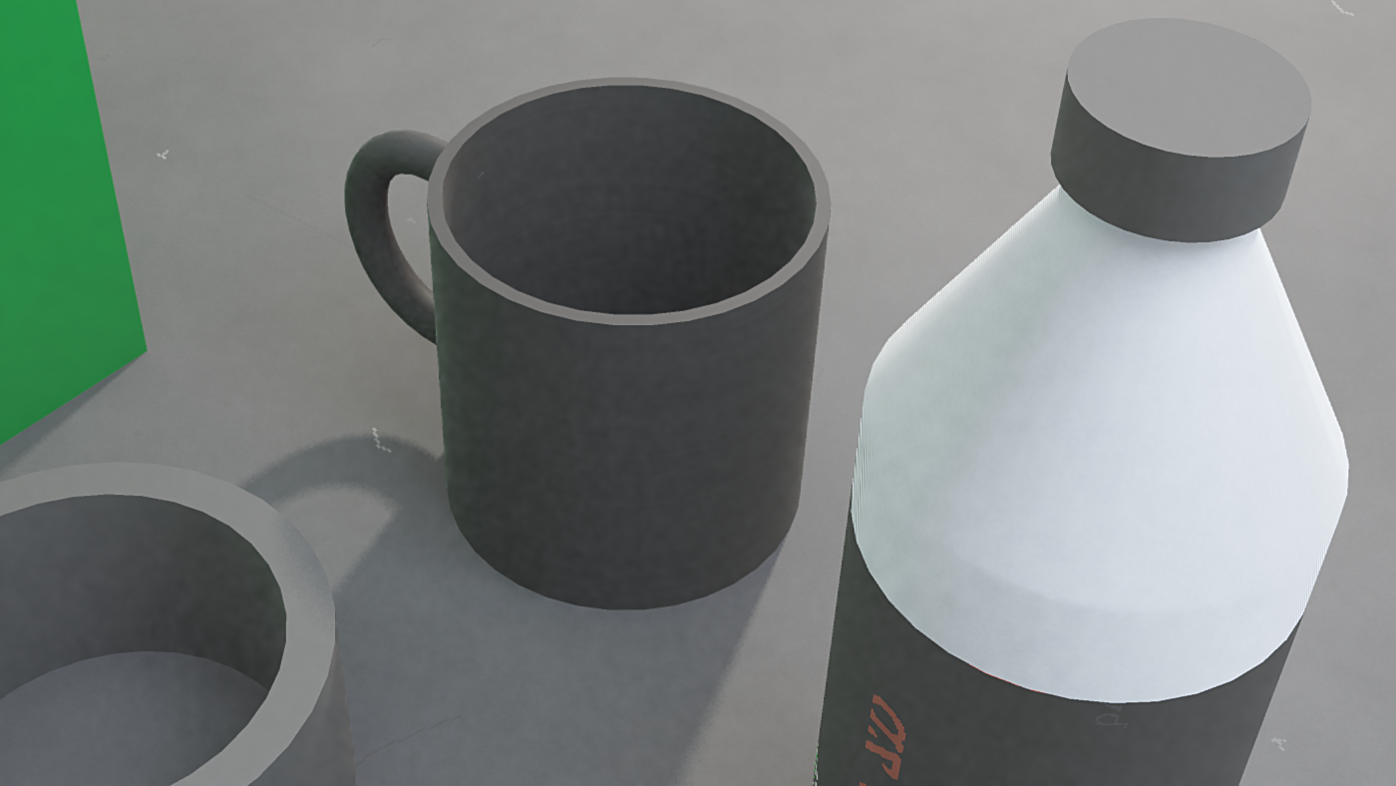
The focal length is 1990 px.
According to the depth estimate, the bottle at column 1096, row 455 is 10.1 in from the camera.
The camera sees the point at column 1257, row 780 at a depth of 16.1 in.
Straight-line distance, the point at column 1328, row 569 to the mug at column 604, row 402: 6.9 in.
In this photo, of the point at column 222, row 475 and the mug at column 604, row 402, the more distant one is the point at column 222, row 475.
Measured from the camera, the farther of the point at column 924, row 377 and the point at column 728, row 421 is the point at column 728, row 421.
